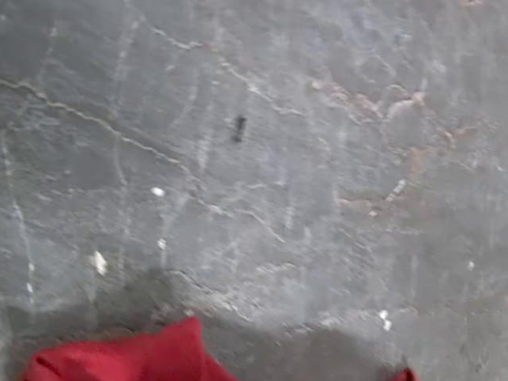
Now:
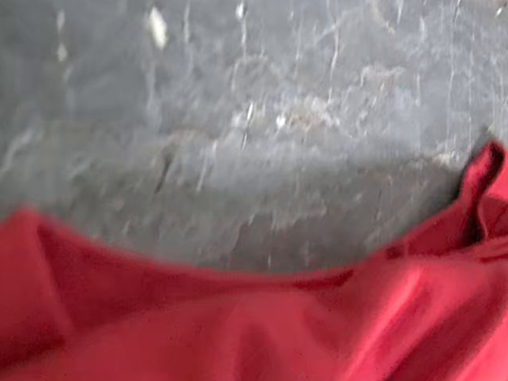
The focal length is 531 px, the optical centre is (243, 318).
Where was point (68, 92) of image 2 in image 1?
[31, 313]
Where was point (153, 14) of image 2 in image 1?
[97, 255]
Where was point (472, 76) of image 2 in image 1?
[350, 261]
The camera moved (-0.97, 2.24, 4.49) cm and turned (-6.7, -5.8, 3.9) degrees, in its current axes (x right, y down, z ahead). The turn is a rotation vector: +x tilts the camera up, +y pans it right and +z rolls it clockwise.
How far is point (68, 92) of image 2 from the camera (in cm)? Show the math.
Same point in image 1: (31, 313)
Lens distortion: small, but non-square pixels can throw off triangulation
Estimated depth: about 9.1 cm
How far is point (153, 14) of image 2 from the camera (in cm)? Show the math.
Same point in image 1: (97, 255)
Lens distortion: small, but non-square pixels can throw off triangulation
Estimated depth: about 9.9 cm
